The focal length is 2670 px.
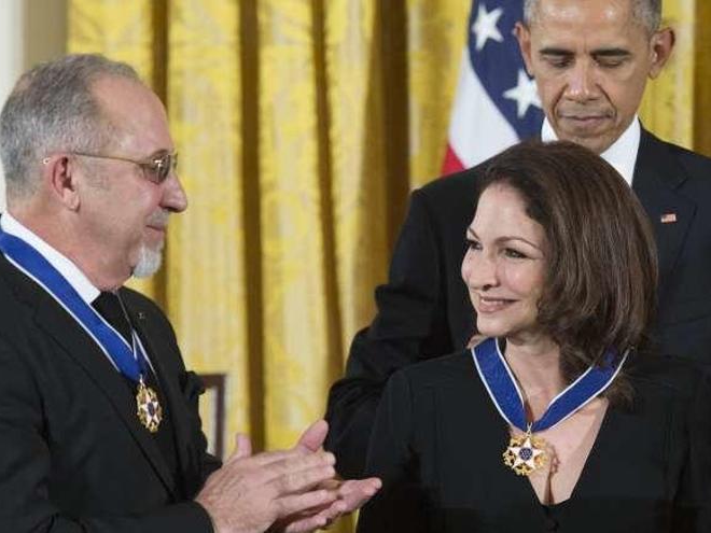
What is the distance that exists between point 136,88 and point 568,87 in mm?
993

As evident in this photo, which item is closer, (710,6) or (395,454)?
(395,454)

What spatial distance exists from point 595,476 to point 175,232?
12.7 ft

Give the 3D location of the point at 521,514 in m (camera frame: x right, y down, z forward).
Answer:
(0.27, 0.39, 4.26)

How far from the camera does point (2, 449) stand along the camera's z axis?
3967 mm

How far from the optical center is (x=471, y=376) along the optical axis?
4444 millimetres

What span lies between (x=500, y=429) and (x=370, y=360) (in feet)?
3.08

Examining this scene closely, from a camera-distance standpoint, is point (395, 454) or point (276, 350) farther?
point (276, 350)

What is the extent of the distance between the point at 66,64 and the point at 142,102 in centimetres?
15

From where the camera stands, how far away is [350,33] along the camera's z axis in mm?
7793

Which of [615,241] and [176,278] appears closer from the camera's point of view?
[615,241]

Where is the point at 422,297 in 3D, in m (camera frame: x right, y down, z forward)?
(0.13, 0.06, 5.27)

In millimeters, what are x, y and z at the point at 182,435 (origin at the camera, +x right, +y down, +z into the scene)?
(-303, 296, 4682)

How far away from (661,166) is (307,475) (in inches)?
49.1

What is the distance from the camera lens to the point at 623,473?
14.1 ft

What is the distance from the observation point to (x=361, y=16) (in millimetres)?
7806

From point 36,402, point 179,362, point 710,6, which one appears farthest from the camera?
point 710,6

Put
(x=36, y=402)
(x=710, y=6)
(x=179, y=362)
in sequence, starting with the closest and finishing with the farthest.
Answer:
(x=36, y=402) < (x=179, y=362) < (x=710, y=6)

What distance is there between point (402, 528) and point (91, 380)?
0.56 meters

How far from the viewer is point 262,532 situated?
14.2ft

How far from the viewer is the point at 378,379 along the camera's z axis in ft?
17.2

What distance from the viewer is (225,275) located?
8015mm

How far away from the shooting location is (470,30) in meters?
7.42
